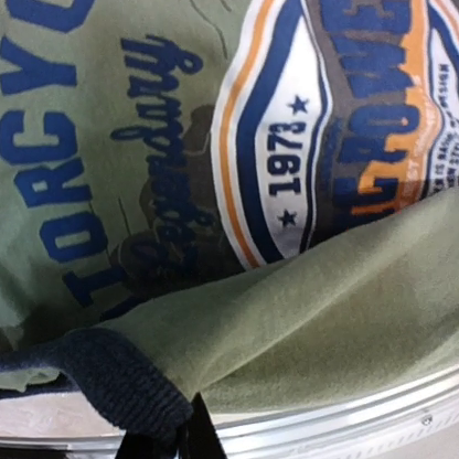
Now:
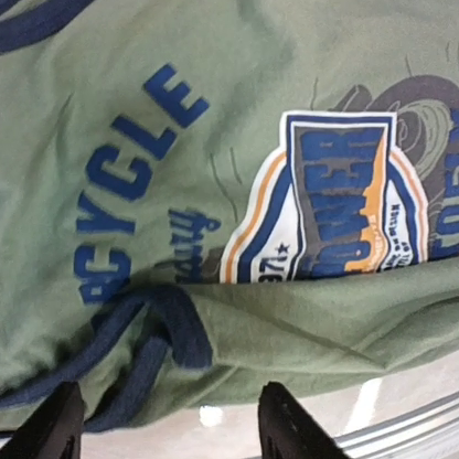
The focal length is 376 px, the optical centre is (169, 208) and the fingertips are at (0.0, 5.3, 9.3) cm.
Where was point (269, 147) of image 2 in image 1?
out of view
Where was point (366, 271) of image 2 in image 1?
[414, 157]
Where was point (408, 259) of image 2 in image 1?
out of view
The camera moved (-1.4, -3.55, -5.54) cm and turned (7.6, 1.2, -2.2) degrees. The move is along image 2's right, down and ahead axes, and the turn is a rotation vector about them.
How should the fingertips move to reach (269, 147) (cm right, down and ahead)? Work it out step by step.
In image 1: out of view, so can't triangulate
Depth by eye ≈ 16.5 cm
Right of the camera ≈ 4.5 cm
Down from the camera ≈ -2.8 cm
Offset = (right, down, depth) - fingertips = (4.5, -2.8, 16.5) - (0.0, 5.3, 9.3) = (4.5, -8.1, 7.2) cm
Is that point where the fingertips would close? no
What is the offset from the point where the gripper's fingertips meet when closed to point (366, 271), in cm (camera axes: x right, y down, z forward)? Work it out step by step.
In image 1: (414, 157)
Lens distortion: too large to triangulate
Depth by eye ≈ 19.2 cm
Right of the camera ≈ 11.2 cm
Down from the camera ≈ 3.6 cm
Offset = (right, down, depth) - fingertips = (11.2, 3.6, 19.2) - (0.0, 5.3, 9.3) = (11.2, -1.7, 9.9) cm
Is that point where the fingertips would close? no
